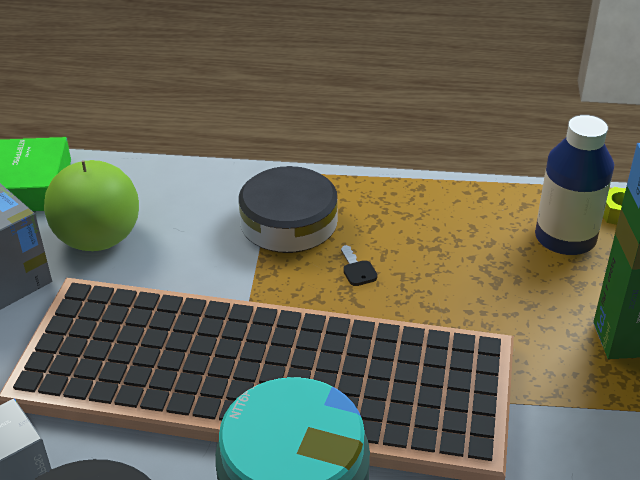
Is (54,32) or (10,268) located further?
(54,32)

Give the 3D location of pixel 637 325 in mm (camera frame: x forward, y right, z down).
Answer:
(712, 231, 62)

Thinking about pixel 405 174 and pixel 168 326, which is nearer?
pixel 168 326

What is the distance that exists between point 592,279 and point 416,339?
17.3cm

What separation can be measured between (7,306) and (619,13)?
1.872m

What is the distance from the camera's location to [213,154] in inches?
90.35

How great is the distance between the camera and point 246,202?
2.712 ft

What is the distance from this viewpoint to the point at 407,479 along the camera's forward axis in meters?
0.655

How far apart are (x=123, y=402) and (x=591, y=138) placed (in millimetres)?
406

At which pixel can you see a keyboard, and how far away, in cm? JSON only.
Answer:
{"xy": [241, 345], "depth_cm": 72.9}

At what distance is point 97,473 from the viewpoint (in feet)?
1.581

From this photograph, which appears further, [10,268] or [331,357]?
[10,268]

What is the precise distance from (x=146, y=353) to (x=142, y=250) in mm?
139

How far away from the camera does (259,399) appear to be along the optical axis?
0.539 m

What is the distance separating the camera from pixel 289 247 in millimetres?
821

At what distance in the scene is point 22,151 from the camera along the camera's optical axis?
90.0 cm

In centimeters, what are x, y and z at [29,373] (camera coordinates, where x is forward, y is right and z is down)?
(70.6, -21.0, 9.6)

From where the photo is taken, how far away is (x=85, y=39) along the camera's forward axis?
271.9cm

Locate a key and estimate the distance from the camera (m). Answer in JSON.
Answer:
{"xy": [357, 269], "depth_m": 0.808}
